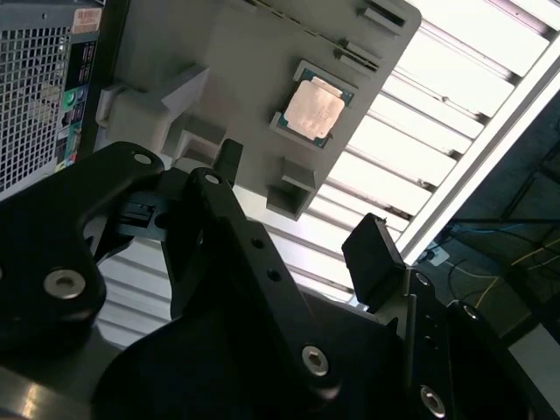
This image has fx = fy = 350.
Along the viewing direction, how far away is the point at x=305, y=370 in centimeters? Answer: 5.8 centimeters
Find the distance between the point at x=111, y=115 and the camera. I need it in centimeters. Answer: 18.1 centimeters
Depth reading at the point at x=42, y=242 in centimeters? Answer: 6.2 centimeters
